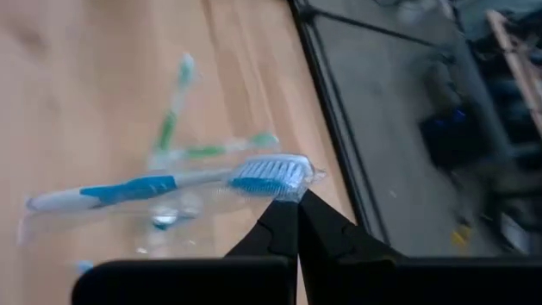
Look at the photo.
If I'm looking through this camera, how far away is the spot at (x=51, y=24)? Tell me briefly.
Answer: Estimated at 36 centimetres.
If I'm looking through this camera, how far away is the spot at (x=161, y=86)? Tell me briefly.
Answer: Estimated at 42 centimetres.
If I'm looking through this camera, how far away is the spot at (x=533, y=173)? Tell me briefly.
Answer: Estimated at 313 centimetres.
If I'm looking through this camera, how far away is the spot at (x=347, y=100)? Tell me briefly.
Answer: Estimated at 220 centimetres.
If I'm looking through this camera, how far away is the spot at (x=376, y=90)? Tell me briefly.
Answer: Estimated at 252 centimetres.
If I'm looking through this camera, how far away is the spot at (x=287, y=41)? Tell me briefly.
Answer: Estimated at 63 centimetres.
